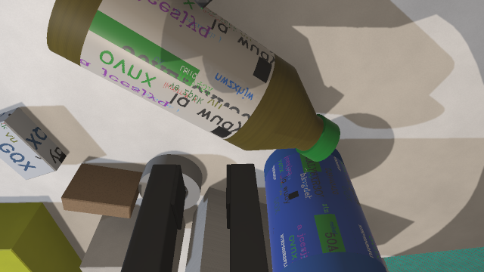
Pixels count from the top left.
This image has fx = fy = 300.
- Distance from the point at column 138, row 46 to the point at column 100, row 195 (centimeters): 15.2 centimetres
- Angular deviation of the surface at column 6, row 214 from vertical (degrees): 0°
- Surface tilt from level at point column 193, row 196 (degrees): 0°
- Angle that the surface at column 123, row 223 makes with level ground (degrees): 90°
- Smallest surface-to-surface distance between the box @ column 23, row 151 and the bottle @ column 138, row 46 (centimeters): 9.1 centimetres
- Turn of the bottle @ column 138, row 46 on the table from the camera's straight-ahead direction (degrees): 55°
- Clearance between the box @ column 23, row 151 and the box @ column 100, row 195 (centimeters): 1.3 centimetres
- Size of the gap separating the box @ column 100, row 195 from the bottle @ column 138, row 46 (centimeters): 10.0 centimetres
